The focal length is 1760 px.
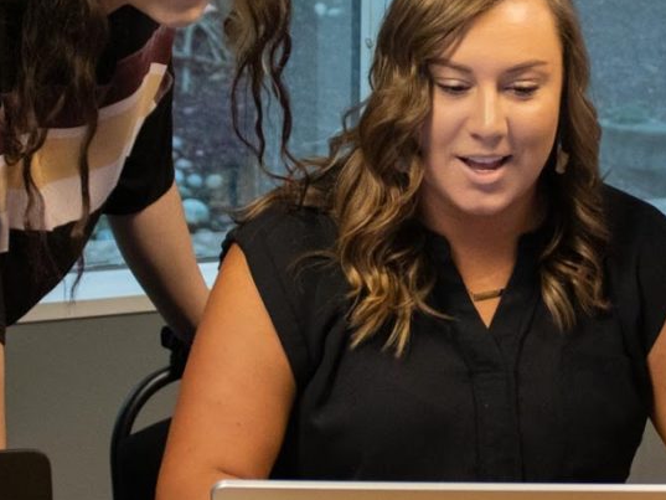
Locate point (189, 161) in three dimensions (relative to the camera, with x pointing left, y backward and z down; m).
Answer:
(0.28, -3.51, -0.17)

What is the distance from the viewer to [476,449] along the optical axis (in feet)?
6.18

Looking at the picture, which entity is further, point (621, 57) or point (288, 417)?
point (621, 57)

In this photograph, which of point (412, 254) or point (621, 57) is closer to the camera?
point (412, 254)

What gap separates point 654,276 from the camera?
194cm

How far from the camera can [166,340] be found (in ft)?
7.32

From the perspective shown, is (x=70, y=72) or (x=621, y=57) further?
(x=621, y=57)

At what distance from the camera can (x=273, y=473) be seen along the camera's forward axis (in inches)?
77.4

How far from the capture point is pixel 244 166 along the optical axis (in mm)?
3556

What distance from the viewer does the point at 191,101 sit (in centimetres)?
349

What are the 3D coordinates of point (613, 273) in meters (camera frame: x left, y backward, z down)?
(-0.31, -1.93, 0.03)

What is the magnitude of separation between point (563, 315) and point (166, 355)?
1.48m

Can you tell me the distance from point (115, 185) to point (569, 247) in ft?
1.68

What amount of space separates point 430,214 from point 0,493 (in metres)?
0.74

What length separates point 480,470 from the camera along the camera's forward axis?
6.18ft

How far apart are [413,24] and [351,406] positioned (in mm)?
411

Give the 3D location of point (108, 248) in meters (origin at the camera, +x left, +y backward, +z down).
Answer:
(0.43, -3.43, 0.00)

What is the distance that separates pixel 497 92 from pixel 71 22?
0.45 meters

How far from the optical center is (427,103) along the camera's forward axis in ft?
5.99

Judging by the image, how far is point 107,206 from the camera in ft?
6.72

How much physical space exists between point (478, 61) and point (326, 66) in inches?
70.5
